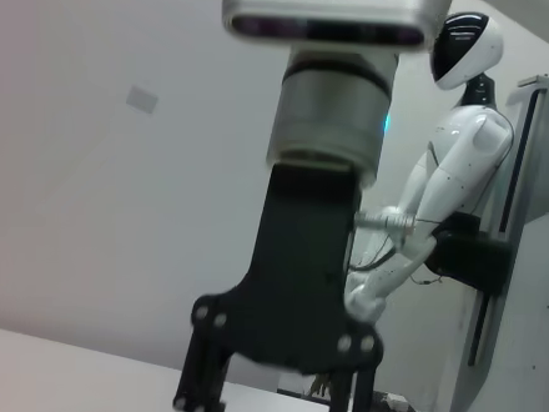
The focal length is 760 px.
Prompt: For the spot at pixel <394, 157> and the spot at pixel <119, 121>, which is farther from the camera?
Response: spot at pixel <394, 157>

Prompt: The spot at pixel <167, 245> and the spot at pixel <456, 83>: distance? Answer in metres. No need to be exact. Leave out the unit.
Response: 1.4

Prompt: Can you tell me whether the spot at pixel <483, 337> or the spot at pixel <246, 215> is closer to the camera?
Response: spot at pixel <246, 215>

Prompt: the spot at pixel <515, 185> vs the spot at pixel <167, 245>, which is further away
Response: spot at pixel <515, 185>

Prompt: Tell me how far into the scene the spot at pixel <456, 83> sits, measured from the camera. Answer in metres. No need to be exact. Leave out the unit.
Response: 2.1

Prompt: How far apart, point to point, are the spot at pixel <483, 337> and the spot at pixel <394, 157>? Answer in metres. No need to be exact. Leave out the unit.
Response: 0.8

